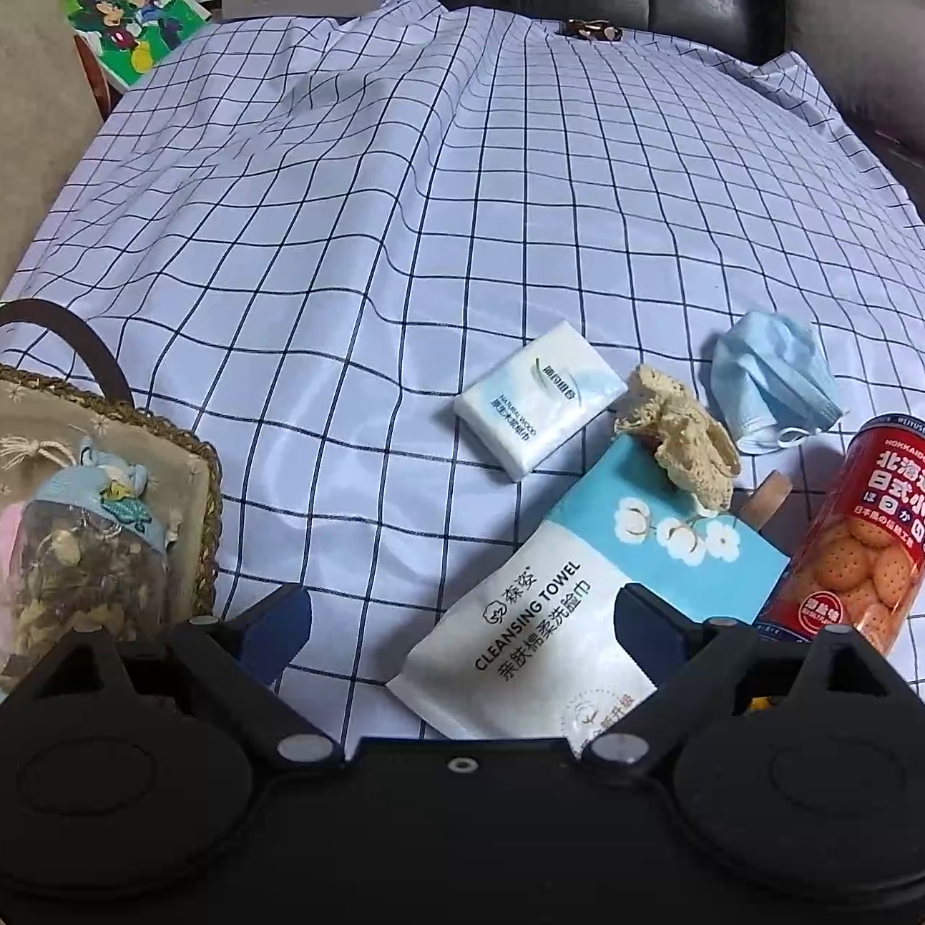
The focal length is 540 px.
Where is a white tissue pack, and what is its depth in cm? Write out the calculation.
Location: (557, 382)
Edges: (507, 359), (571, 435)
Span in the image = sqrt((571 - 507)^2 + (435 - 359)^2) = 99 px
Physical span ≈ 4.9 cm
Distance = focal length * physical span / span in the image = 540 * 4.9 / 99 = 26.7 cm
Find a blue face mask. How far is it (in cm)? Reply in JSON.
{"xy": [772, 382], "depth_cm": 26.1}
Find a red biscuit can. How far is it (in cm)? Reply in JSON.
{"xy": [859, 566], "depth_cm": 18.0}
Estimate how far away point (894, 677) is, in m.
0.06
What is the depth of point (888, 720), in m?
0.05
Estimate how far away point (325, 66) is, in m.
0.41
